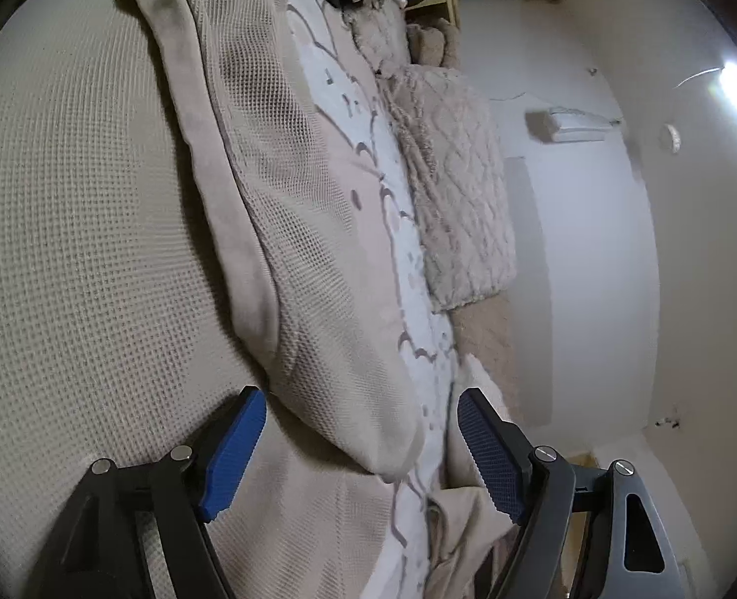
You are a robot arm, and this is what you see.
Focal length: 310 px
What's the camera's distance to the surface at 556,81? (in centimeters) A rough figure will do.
84 cm or so.

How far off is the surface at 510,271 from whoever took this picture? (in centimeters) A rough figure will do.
The depth is 80 cm.

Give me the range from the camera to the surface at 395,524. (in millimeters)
About 234 mm from the camera.

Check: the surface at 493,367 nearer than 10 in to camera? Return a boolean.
False

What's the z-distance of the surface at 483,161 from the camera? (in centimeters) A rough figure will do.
Close to 73 cm.

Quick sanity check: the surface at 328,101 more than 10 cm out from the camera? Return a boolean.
True

